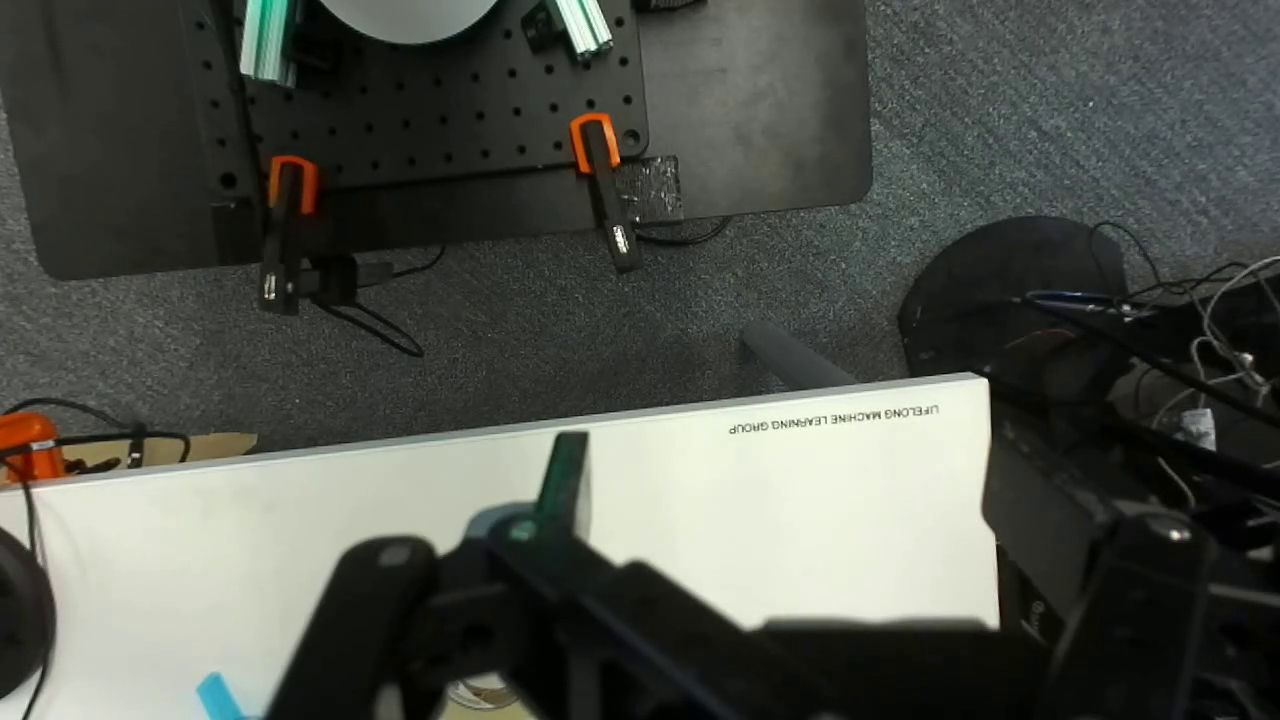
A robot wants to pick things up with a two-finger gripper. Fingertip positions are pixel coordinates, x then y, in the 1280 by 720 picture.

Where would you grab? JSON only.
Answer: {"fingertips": [[581, 203], [632, 188]]}

